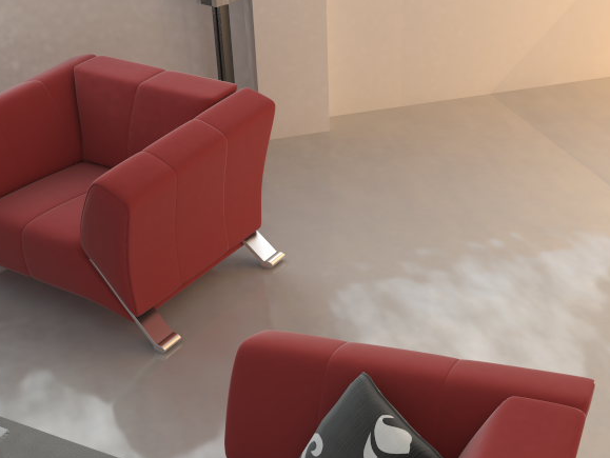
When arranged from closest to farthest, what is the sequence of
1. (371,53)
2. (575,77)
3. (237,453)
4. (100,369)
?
1. (237,453)
2. (100,369)
3. (371,53)
4. (575,77)

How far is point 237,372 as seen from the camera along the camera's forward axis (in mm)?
2442

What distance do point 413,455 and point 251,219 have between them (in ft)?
7.03

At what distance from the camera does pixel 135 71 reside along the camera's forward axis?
13.6ft

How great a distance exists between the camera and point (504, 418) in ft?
6.81

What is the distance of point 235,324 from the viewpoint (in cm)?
372

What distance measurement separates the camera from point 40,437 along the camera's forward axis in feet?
10.4

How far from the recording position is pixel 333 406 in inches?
88.8

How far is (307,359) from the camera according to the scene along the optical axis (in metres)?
2.37

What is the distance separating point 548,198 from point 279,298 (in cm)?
154

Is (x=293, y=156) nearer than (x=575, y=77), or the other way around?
(x=293, y=156)

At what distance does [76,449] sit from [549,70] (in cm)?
398

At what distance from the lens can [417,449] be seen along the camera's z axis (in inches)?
79.8

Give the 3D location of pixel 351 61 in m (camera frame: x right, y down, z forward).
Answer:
(0.27, -0.96, 5.44)

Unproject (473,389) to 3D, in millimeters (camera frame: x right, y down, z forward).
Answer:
(404, 384, 2206)

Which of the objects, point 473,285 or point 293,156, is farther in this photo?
point 293,156

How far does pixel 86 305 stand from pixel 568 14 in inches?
138

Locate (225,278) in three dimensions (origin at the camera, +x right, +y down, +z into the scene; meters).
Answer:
(-0.34, 0.21, 4.03)

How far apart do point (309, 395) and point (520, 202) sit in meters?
2.48

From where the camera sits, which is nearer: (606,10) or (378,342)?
(378,342)

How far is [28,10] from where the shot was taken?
4.81 m

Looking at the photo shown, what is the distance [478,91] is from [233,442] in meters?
3.82

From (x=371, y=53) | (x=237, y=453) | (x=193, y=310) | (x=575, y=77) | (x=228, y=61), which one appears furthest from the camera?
(x=575, y=77)
